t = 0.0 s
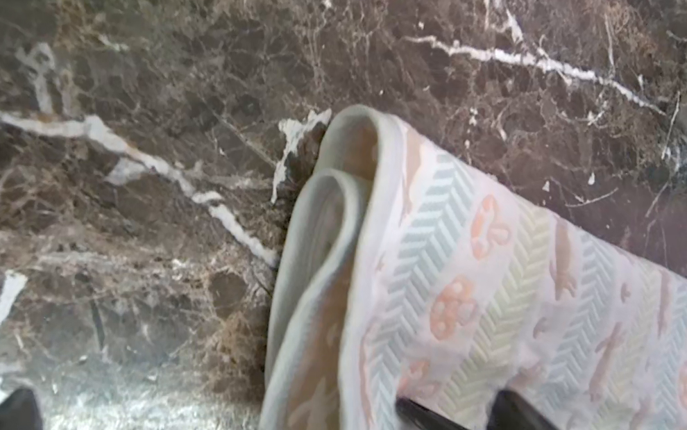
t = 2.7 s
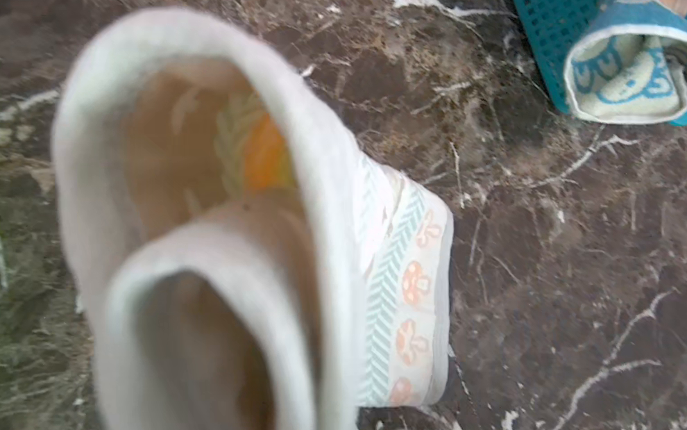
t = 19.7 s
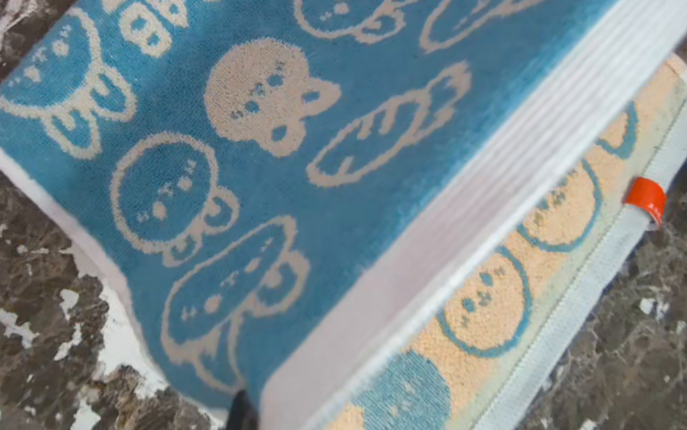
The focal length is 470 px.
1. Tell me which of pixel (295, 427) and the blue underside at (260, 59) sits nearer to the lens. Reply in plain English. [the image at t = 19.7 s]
Pixel (295, 427), it seems.
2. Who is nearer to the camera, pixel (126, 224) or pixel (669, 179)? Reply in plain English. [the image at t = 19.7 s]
Pretty sure it's pixel (126, 224).
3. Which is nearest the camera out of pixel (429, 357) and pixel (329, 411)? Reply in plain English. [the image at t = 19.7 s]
Pixel (329, 411) is nearer the lens.
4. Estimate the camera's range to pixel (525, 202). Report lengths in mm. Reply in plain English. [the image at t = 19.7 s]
About 97 millimetres from the camera.
